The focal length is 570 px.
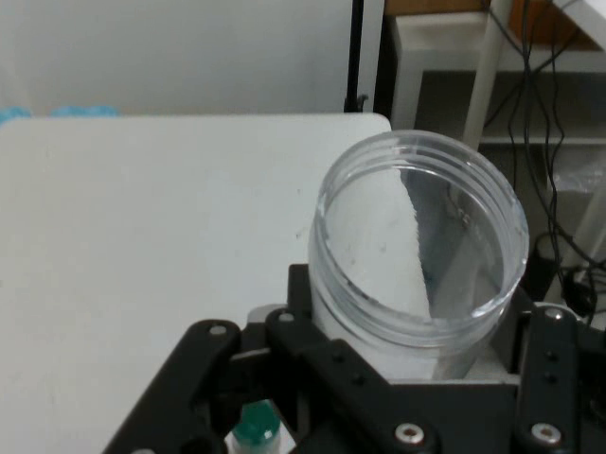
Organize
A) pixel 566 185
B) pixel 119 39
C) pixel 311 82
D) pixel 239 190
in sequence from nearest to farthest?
pixel 239 190
pixel 119 39
pixel 311 82
pixel 566 185

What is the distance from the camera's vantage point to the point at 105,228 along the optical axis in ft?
2.347

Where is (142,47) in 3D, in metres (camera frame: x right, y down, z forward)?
(-0.330, -0.367, 1.182)

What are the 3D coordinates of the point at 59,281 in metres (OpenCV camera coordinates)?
(-0.277, 0.063, 0.655)

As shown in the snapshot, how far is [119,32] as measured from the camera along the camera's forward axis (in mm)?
1151

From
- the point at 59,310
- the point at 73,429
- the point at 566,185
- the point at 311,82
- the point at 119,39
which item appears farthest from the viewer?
the point at 566,185

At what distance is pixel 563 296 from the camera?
77.5 cm

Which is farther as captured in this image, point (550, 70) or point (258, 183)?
point (550, 70)

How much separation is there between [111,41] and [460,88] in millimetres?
894

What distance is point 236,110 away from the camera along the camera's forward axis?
1324 mm

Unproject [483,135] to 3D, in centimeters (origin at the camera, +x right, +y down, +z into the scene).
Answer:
(43.1, -21.8, 138.1)

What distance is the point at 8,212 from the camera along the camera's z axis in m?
0.737

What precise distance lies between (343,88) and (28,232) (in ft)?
2.650

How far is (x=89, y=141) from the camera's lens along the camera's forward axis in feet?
2.769

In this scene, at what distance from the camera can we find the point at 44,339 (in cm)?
59.9

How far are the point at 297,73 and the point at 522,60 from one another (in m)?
0.478

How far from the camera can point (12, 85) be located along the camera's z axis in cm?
121.5

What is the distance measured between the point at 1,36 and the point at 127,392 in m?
0.893

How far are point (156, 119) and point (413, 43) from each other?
631 mm

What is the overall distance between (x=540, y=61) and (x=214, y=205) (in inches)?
33.58

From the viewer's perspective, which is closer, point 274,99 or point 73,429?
point 73,429

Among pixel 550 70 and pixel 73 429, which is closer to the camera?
pixel 73 429

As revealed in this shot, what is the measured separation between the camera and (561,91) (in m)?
1.504
